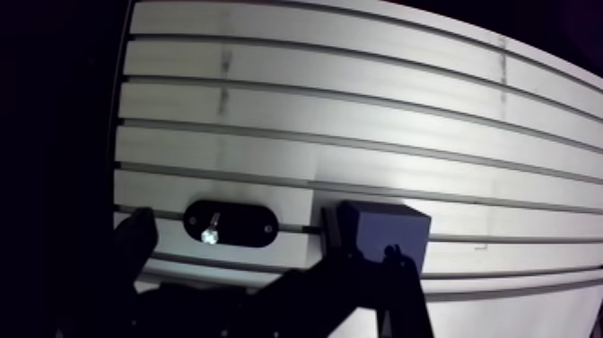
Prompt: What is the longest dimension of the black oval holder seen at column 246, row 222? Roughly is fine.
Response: 10 cm

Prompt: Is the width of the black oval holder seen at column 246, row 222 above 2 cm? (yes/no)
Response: yes

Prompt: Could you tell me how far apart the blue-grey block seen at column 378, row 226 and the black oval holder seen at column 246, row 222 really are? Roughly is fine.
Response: 14 cm

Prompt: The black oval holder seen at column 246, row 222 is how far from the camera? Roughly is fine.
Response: 36 cm

